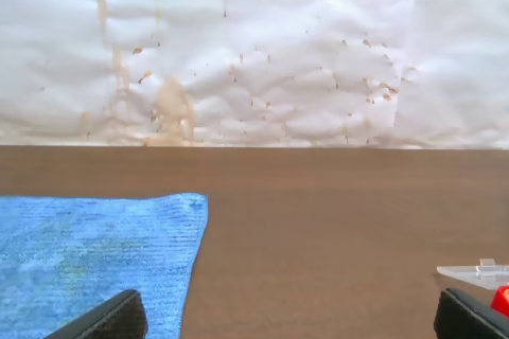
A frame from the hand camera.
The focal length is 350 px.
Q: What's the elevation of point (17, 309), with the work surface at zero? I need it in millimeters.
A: 0 millimeters
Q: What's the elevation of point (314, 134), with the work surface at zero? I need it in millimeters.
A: 24 millimeters
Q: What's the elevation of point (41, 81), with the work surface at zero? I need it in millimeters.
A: 105 millimeters
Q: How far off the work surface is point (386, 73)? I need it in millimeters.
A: 135 millimeters
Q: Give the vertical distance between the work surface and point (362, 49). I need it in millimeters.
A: 171 millimeters
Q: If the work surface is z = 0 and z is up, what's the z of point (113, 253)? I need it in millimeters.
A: 0 millimeters
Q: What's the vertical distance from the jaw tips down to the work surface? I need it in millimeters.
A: 172 millimeters
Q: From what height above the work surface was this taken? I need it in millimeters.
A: 251 millimeters
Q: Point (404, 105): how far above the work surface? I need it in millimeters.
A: 81 millimeters
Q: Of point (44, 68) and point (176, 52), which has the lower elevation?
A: Point (44, 68)
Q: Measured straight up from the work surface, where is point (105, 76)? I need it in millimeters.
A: 116 millimeters
